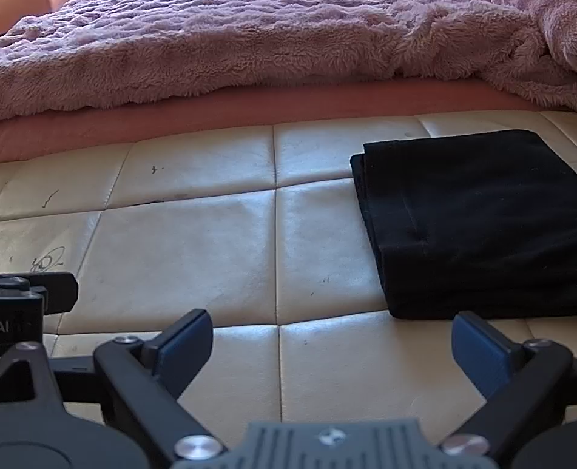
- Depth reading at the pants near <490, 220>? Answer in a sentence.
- The depth is 0.35 meters.
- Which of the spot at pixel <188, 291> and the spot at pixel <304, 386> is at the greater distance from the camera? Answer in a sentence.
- The spot at pixel <188, 291> is deeper.
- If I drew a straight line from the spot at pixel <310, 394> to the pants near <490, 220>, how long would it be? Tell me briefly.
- ~0.20 meters
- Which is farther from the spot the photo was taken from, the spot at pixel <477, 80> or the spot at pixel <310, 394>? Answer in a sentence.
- The more distant is the spot at pixel <477, 80>.
